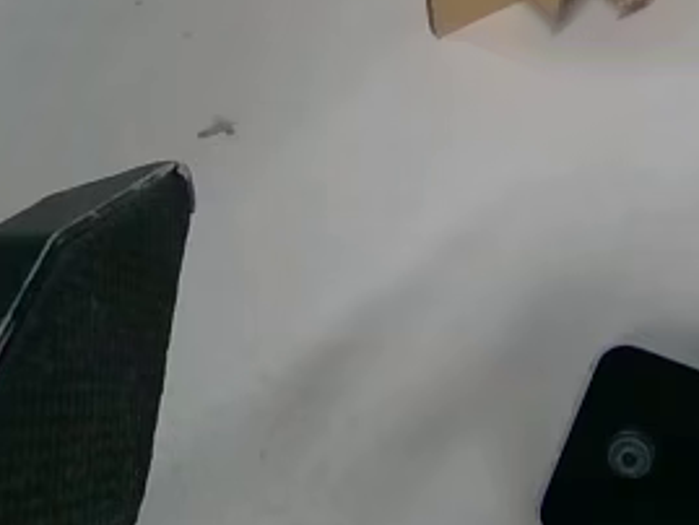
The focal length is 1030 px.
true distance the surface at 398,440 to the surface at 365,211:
55 millimeters.
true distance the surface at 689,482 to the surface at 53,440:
129 millimeters.
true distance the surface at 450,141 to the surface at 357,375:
64 millimeters.
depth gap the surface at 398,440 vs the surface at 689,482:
30 millimeters.
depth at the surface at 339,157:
243 millimeters.
